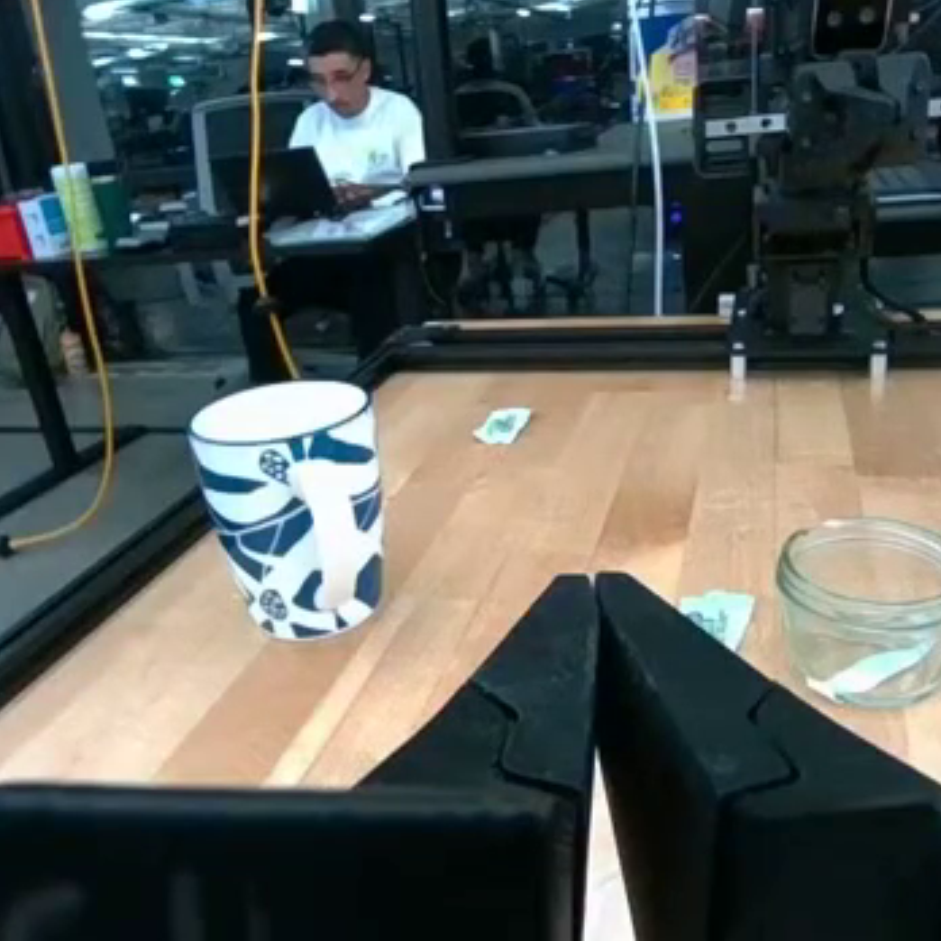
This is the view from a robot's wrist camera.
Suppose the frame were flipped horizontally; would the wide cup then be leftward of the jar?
no
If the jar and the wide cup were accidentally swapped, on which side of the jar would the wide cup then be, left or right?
right
